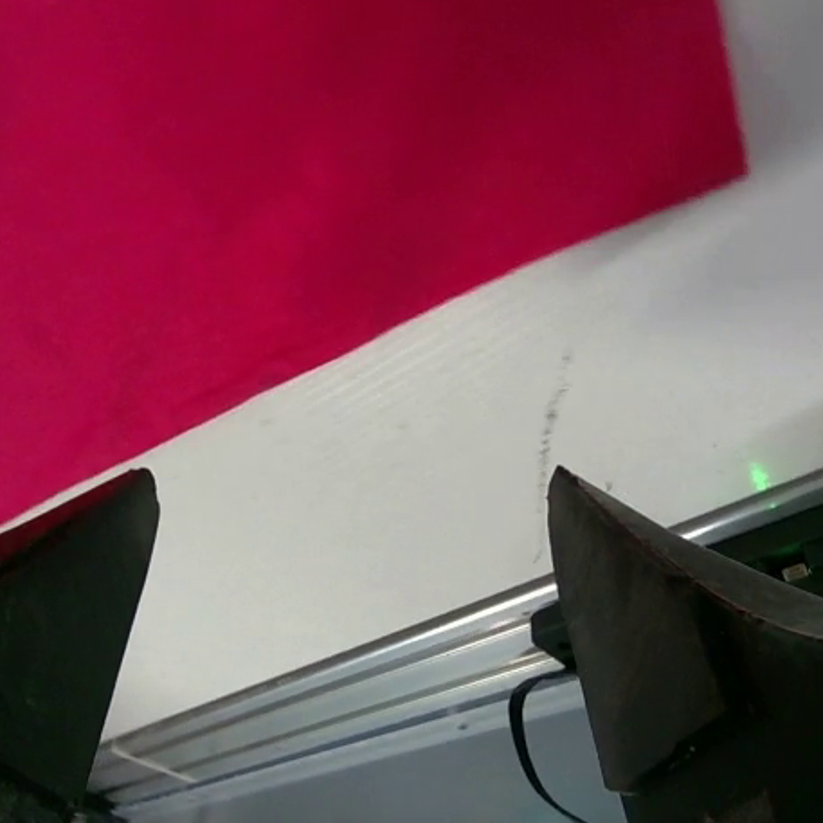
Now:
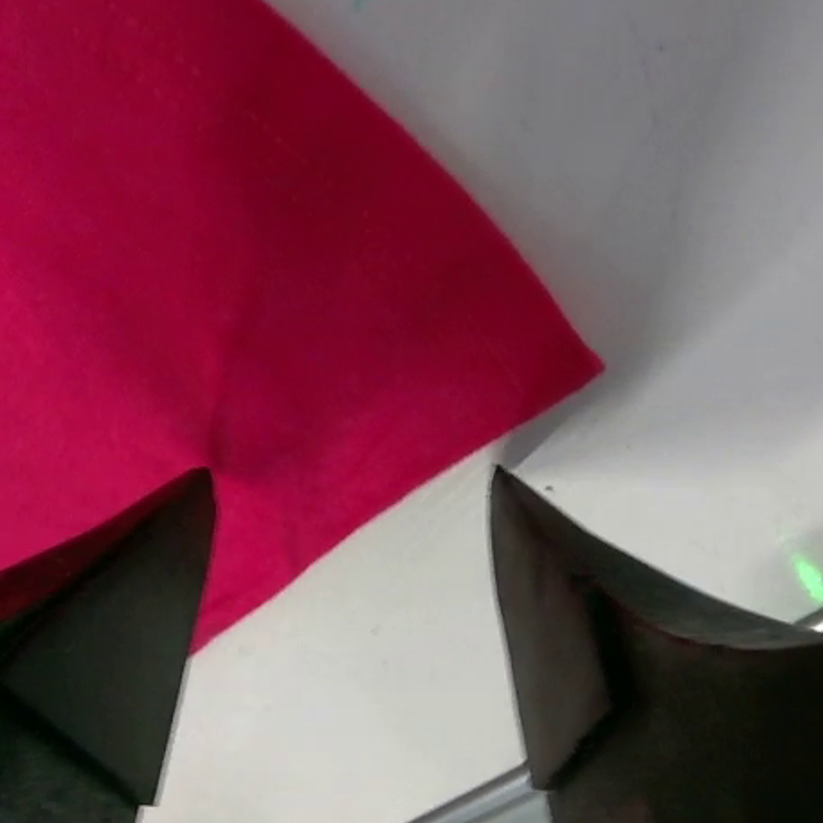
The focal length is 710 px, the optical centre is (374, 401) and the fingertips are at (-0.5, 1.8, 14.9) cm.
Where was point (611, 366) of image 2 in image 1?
[753, 172]
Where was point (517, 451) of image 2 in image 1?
[592, 260]
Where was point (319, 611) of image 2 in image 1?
[361, 390]
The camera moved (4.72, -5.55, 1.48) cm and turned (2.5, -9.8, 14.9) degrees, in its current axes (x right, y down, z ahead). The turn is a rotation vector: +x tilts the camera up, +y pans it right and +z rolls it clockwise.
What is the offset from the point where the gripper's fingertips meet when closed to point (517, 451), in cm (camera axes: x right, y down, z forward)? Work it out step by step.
In image 1: (592, 260)
Lens distortion: small
Corrected for the turn = (592, 260) rotated by (-2.5, 9.8, -14.9) degrees = (686, 213)
Disparity in y = 213 − 451 = -238 px
Pixels from centre = 213 − 401 = -188 px
Depth = (focal length × move down − pixels from centre × move ahead) / disparity = (710 × (-5.55) − (-188) × 1.48) / (-238) = (-3940.5 − (-278.24)) / (-238) = -3662.26 / (-238) = 15.4 cm
Right of the camera = (x − centre x) × depth / focal length = (517 − 374) × 15.4 / 710 = 3.1 cm
Down from the camera = (y − centre y) × depth / focal length = (451 − 401) × 15.4 / 710 = 1.1 cm
From the fingertips = (right, down, depth) − fingertips = (3.1, 1.1, 15.4) − (-0.5, 1.8, 14.9) = (3.6, -0.7, 0.5) cm
Between the fingers? maybe
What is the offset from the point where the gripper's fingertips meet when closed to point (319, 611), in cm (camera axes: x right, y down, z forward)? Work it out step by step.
In image 1: (361, 390)
Lens distortion: small
Corrected for the turn = (361, 390) rotated by (-2.5, 9.8, -14.9) degrees = (484, 409)
Disparity in y = 409 − 611 = -202 px
Pixels from centre = 409 − 401 = 8 px
Depth = (focal length × move down − pixels from centre × move ahead) / disparity = (710 × (-5.55) − 8 × 1.48) / (-202) = (-3940.5 − 11.84) / (-202) = -3952.34 / (-202) = 19.6 cm
Right of the camera = (x − centre x) × depth / focal length = (319 − 374) × 19.6 / 710 = -1.5 cm
Down from the camera = (y − centre y) × depth / focal length = (611 − 401) × 19.6 / 710 = 5.8 cm
From the fingertips = (right, down, depth) − fingertips = (-1.5, 5.8, 19.6) − (-0.5, 1.8, 14.9) = (-1.0, 4.0, 4.7) cm
Between the fingers? no
